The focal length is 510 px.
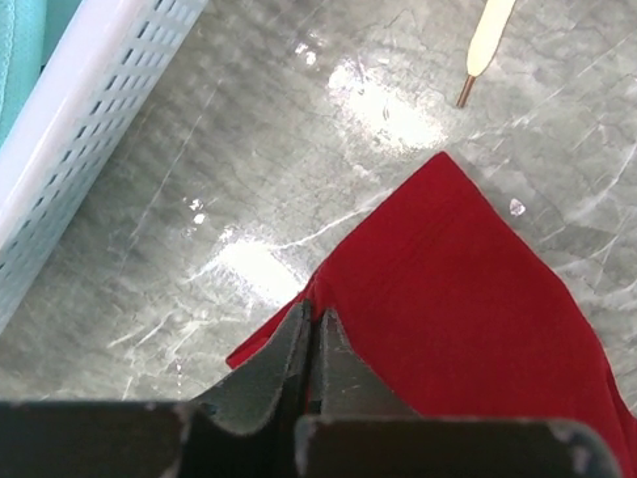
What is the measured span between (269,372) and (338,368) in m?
0.01

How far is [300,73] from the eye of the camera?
0.749 feet

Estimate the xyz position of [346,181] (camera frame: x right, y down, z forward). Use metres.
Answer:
(0.013, -0.026, 0.230)

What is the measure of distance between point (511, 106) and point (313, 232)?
101mm

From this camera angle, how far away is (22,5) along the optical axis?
18.4 cm

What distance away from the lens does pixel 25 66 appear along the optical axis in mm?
186

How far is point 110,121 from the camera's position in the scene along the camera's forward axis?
206mm

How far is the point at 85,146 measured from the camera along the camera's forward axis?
199mm

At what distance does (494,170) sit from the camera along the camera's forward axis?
0.712 feet

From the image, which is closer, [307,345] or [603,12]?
[307,345]

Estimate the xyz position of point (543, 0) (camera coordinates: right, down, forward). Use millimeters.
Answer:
(91, -96, 205)

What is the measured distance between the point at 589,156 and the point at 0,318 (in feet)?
0.91

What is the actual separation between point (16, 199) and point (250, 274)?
4.61 inches

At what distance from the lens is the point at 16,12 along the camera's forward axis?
0.602 feet

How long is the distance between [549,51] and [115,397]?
0.865 ft

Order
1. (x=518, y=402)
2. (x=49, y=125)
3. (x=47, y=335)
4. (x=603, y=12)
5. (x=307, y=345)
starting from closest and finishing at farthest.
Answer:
(x=307, y=345)
(x=49, y=125)
(x=603, y=12)
(x=518, y=402)
(x=47, y=335)

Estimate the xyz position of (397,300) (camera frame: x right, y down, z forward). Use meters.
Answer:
(0.038, 0.029, 0.241)

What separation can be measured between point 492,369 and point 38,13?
0.765 ft

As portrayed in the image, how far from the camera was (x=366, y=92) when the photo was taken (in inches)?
8.80

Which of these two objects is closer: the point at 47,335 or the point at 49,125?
the point at 49,125

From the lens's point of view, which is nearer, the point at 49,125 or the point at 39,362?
the point at 49,125

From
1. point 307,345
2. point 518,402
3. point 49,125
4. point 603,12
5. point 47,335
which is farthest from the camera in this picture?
point 47,335

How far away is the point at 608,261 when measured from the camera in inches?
8.36
